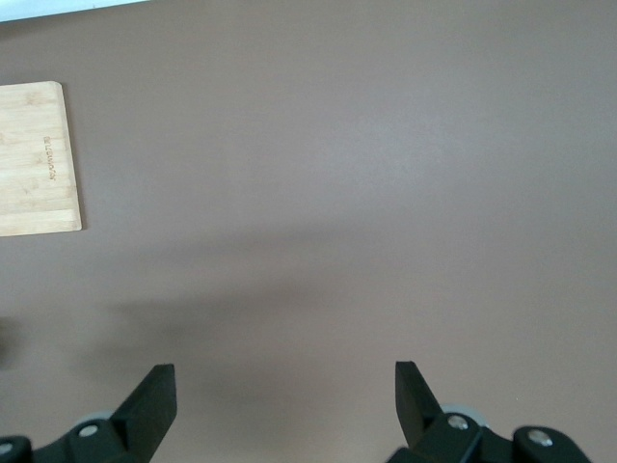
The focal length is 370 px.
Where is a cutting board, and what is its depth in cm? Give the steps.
Position in the image: (40, 203)
Edges: (29, 83), (40, 233)
Size in the image = sqrt((40 - 29)**2 + (233 - 83)**2) = 150 px
Real size ~ 24.2 cm
Distance from the camera = focal length * real size / size in the image = 370 * 24.2 / 150 = 59.7 cm
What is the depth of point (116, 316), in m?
0.64
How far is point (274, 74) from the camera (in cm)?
58.0
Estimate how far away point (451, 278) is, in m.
0.60
